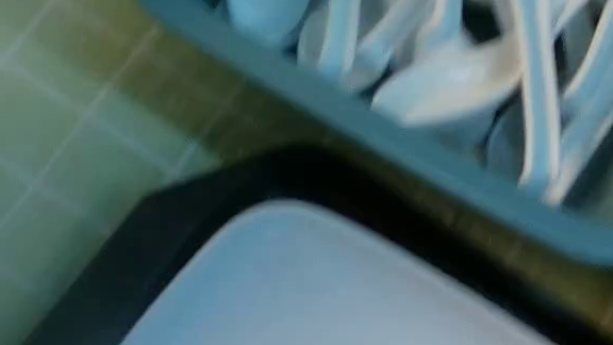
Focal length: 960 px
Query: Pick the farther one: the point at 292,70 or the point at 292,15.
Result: the point at 292,15
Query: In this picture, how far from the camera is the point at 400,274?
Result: 394 millimeters
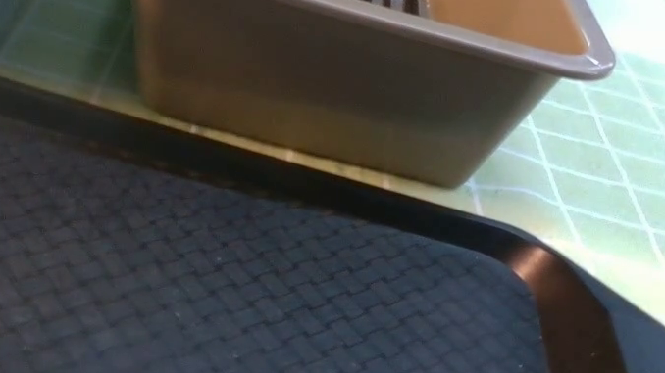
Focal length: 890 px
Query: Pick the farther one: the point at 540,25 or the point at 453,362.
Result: the point at 540,25
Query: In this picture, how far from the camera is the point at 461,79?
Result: 386 millimeters
